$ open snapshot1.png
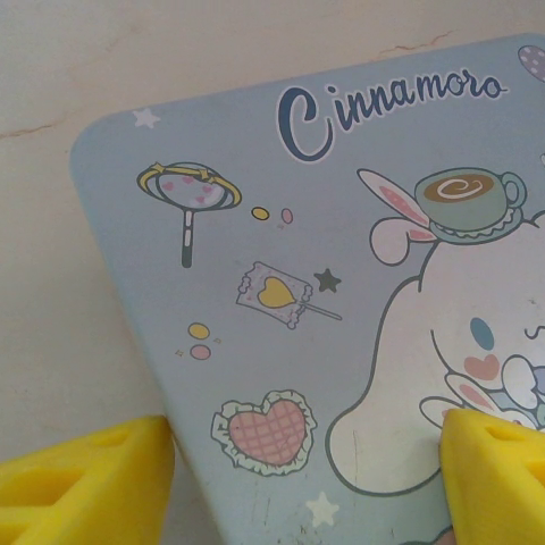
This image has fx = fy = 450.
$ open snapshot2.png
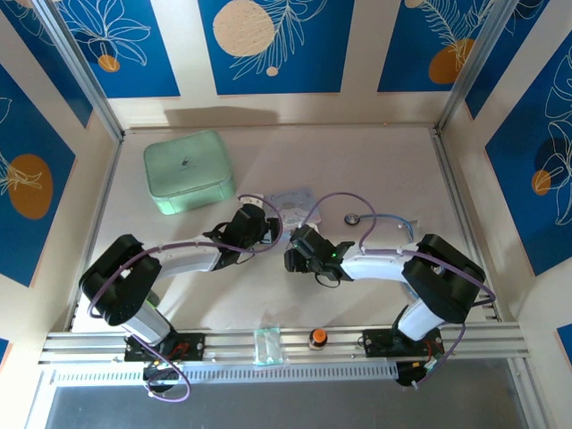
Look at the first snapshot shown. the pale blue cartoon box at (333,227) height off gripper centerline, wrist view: Up 36mm
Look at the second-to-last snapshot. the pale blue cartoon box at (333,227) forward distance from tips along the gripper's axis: 29mm
